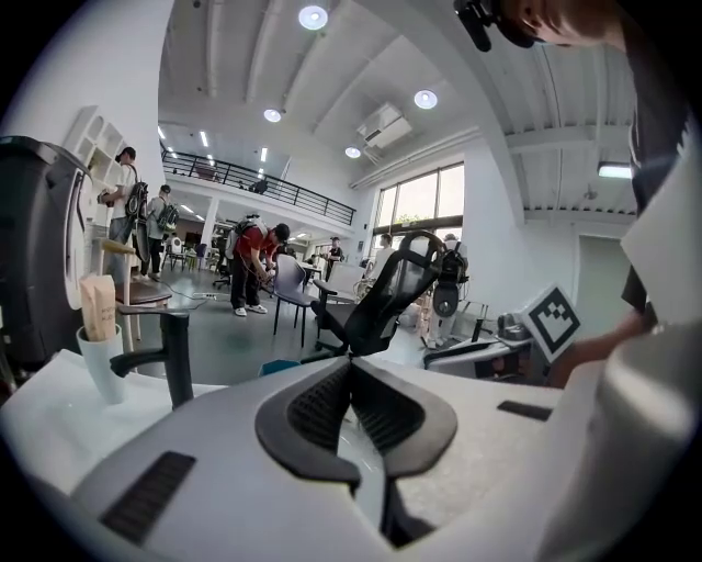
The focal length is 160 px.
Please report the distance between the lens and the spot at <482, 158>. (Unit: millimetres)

around 2877 mm

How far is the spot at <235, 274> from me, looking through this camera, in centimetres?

around 184.7 cm

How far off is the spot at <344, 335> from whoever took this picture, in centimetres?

around 92.1 cm

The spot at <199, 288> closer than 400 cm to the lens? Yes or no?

yes

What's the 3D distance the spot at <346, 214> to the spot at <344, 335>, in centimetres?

around 675.7 cm

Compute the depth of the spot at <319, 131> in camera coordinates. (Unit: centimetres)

around 467.2 cm

